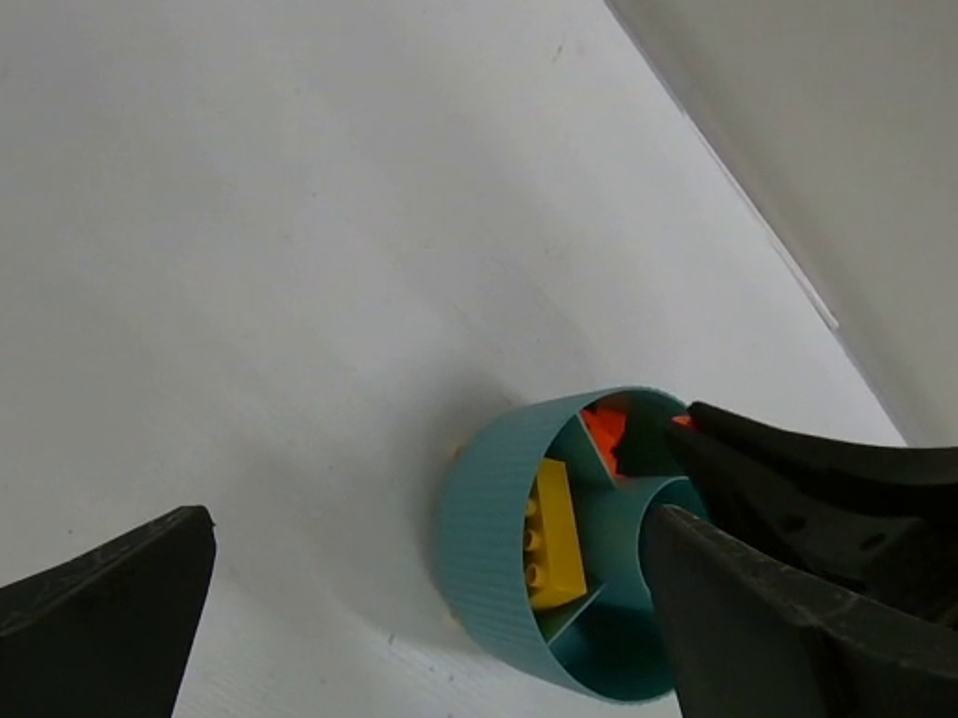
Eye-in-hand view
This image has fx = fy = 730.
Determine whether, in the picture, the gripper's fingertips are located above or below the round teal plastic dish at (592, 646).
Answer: In the picture, the gripper's fingertips are above the round teal plastic dish at (592, 646).
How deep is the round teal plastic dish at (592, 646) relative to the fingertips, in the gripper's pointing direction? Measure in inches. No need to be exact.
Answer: The round teal plastic dish at (592, 646) is 3in ahead.
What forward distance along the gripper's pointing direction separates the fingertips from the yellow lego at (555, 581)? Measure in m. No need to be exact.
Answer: Around 0.06m forward.
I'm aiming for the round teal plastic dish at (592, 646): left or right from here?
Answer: Hmm, right.
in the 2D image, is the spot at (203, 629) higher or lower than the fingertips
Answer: The spot at (203, 629) is lower in the 2D image.
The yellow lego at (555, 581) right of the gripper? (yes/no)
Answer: yes
